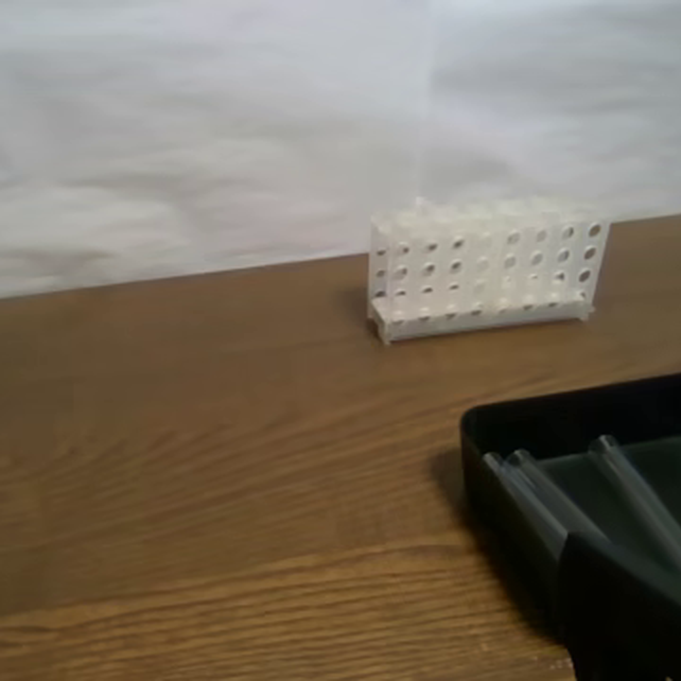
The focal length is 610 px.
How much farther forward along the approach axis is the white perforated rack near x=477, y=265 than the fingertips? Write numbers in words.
Thirty-nine centimetres
